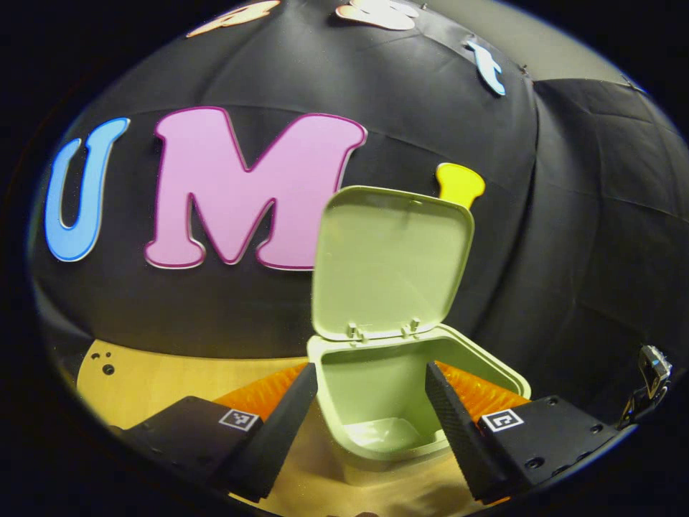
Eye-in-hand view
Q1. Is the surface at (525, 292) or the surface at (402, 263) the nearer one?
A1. The surface at (402, 263).

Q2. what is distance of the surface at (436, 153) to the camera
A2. 373 mm.

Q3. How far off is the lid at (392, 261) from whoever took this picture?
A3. 226 mm.

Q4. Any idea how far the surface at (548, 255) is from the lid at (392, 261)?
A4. 608 mm.

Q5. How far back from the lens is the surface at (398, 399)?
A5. 326 mm.

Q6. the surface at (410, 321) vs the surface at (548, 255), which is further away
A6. The surface at (548, 255).

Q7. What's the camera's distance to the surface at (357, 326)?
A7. 242 mm.

